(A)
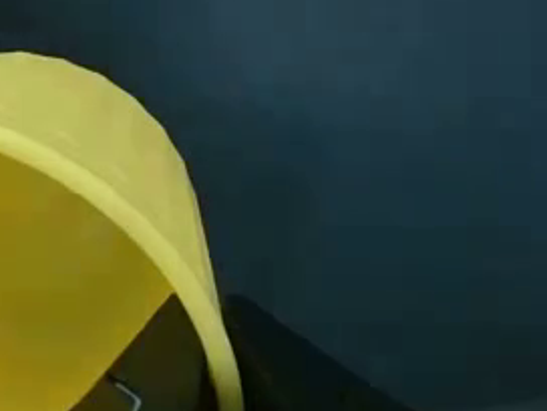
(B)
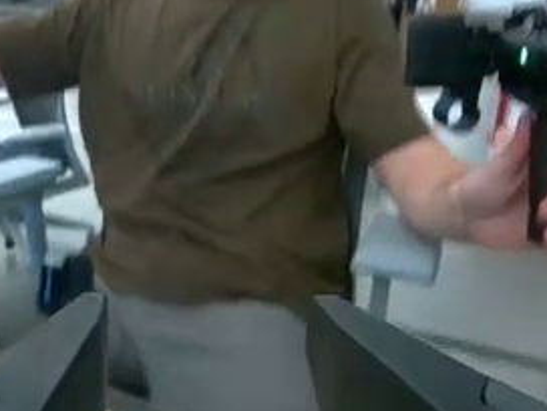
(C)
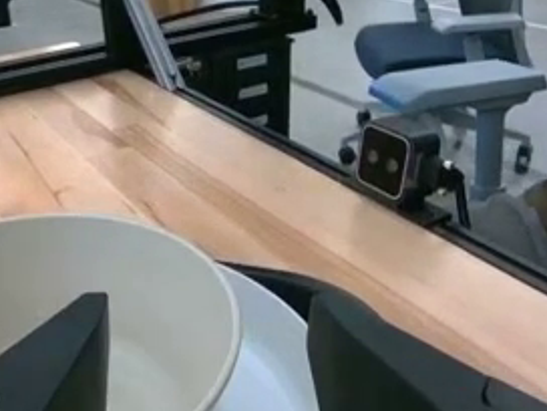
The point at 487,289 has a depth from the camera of 38.8 centimetres.
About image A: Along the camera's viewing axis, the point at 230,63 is 23.2 centimetres out.
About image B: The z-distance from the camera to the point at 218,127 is 70.5 centimetres.
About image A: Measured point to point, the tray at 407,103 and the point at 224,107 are 6.8 centimetres apart.
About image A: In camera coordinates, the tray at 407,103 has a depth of 25.1 centimetres.
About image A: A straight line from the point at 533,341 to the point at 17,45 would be 22.9 centimetres long.
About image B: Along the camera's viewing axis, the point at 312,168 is 75.0 centimetres out.
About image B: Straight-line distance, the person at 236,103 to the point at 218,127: 3.2 centimetres.
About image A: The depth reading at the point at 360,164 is 25.1 centimetres.
